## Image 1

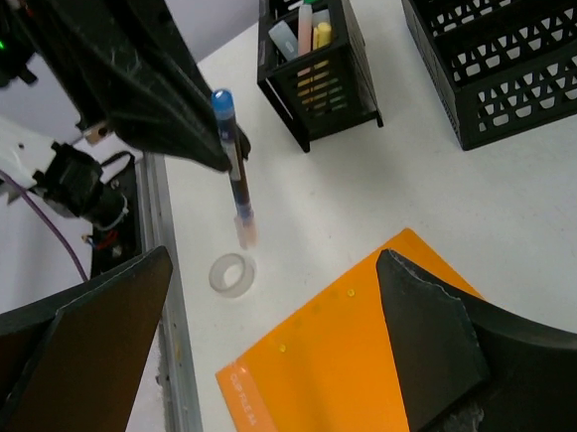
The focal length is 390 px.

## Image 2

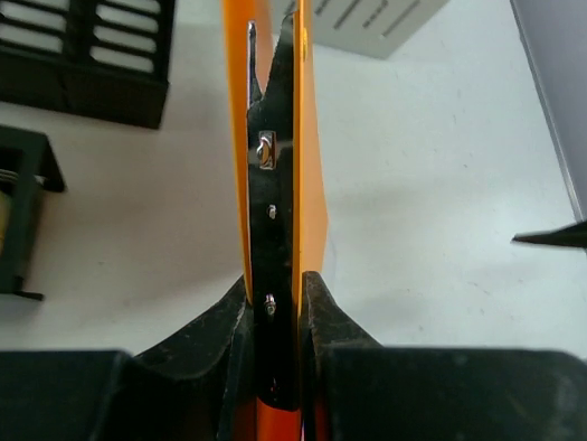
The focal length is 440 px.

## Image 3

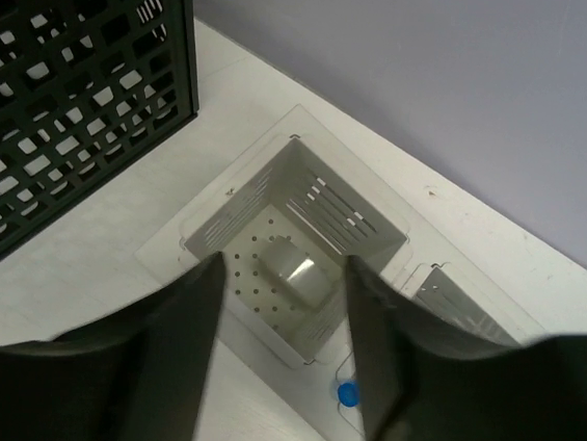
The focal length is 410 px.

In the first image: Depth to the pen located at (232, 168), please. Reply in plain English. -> It's roughly 20.5 centimetres from the lens.
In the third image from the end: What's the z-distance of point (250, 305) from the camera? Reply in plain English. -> It's 44.0 centimetres away.
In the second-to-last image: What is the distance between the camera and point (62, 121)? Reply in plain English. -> 41.8 centimetres, roughly.
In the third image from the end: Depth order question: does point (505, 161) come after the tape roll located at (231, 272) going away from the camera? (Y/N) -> N
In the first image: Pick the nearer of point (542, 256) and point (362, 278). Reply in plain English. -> Looks like point (542, 256).
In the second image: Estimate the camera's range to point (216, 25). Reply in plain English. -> About 50.4 centimetres.
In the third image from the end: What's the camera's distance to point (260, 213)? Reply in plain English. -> Close to 50.2 centimetres.
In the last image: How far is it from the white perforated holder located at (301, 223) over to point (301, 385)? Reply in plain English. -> Just about 13.2 centimetres.
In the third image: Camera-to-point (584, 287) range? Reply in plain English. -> The camera is 35.9 centimetres from point (584, 287).
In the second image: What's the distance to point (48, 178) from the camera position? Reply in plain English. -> That's 36.5 centimetres.
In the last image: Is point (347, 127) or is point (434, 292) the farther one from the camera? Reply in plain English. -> point (347, 127)
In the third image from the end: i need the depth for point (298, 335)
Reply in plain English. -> 38.2 centimetres, roughly.
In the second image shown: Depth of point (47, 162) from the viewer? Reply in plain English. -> Its depth is about 32.7 centimetres.
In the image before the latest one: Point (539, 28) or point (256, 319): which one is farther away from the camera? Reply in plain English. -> Point (539, 28) is the farther one.
